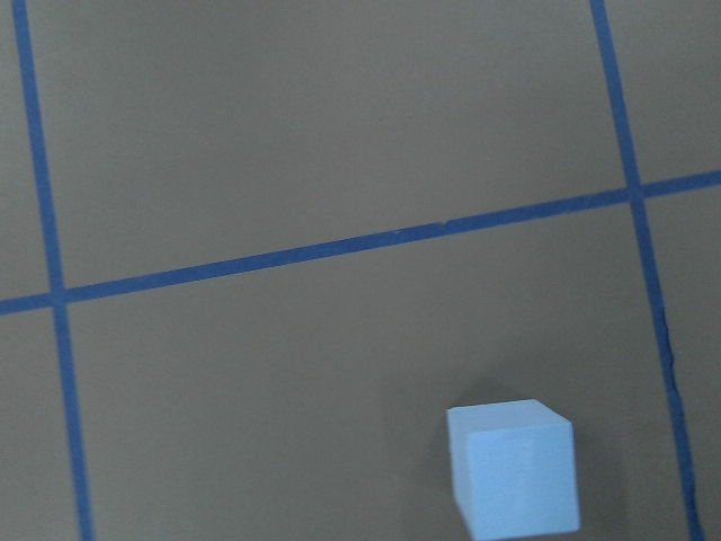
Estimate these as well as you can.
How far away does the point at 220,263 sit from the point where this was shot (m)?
Around 0.329 m
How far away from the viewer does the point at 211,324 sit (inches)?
Around 12.9 in
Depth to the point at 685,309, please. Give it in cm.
Around 33.8 cm
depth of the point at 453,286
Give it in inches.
Around 13.1 in
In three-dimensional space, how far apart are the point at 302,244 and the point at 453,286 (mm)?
Around 100 mm
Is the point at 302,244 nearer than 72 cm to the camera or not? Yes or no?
Yes
